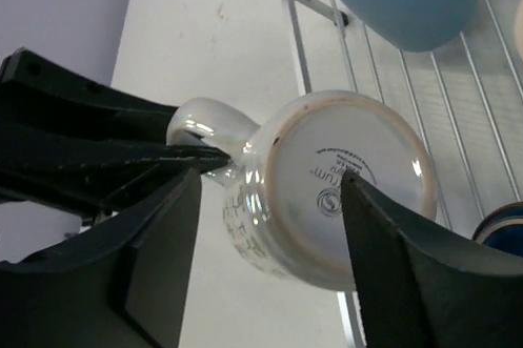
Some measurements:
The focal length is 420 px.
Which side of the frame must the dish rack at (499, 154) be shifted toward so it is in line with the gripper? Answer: left
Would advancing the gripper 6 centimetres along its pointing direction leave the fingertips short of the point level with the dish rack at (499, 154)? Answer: yes
